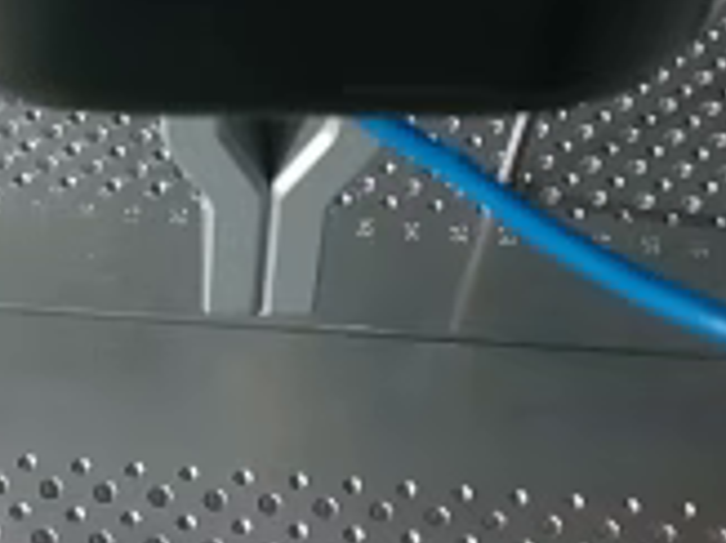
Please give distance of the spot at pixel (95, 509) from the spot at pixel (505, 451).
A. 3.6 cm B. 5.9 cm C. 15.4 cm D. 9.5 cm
C
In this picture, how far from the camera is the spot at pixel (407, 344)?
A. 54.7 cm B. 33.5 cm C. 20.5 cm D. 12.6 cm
A
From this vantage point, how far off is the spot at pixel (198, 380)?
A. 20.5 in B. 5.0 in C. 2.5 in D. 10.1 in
A
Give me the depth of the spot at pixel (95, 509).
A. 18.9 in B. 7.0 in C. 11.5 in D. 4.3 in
A
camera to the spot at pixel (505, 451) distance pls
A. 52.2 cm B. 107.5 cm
A
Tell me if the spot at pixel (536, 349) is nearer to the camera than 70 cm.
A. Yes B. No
A
